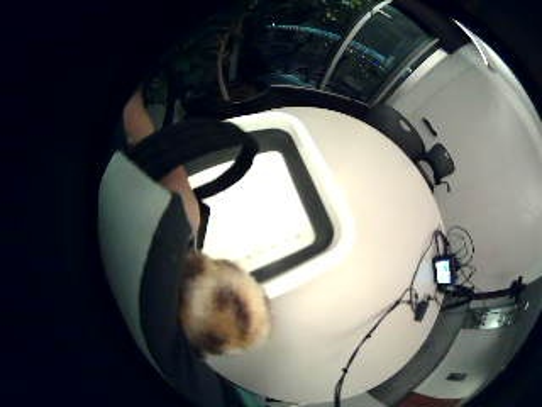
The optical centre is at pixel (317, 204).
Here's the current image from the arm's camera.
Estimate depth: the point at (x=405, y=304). approx. 33.2 centimeters
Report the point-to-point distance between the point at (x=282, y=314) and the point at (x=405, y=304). approx. 40.5 centimeters
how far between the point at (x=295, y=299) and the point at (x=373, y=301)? approx. 21.5 centimeters
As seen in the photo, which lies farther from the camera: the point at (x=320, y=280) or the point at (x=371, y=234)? the point at (x=371, y=234)
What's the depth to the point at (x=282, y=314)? approx. 25.3 centimeters
